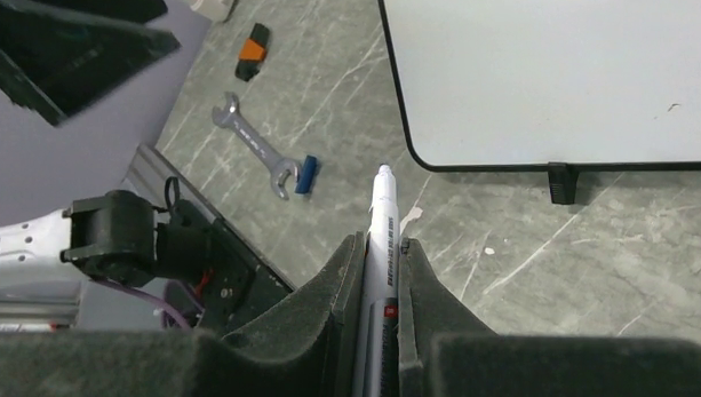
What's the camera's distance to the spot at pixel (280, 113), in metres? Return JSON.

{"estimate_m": 0.598}

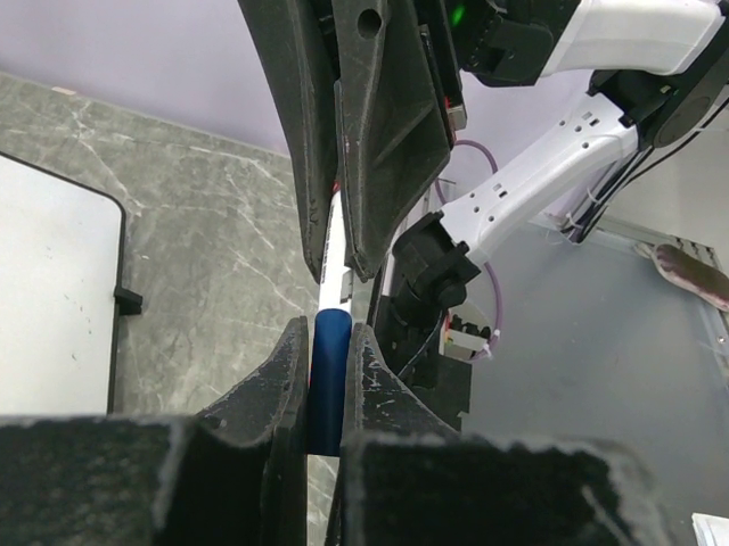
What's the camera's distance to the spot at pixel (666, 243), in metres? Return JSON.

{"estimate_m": 0.828}

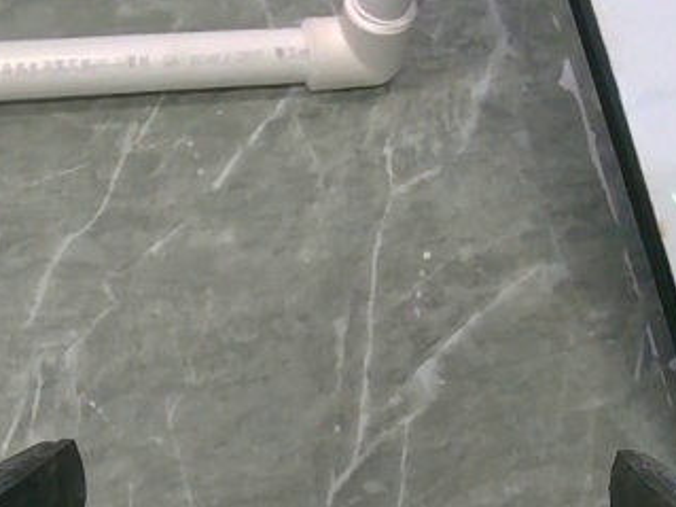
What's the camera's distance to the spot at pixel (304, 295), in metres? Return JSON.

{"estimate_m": 0.412}

